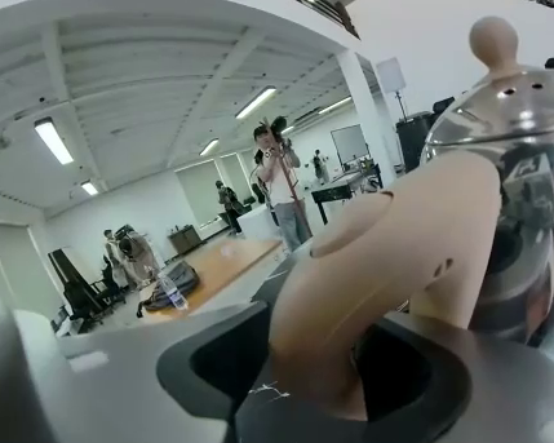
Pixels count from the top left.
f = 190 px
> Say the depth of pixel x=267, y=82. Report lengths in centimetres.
I'd estimate 313.3 centimetres.
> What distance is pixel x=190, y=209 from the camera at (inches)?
Maybe 245.9 inches.
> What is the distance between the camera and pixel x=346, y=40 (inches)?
83.4 inches or so.
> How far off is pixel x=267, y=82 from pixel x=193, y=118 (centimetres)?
Best guess: 151.9 centimetres.
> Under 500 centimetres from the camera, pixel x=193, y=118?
yes
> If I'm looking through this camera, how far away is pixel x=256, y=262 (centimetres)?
I'd estimate 132.8 centimetres.
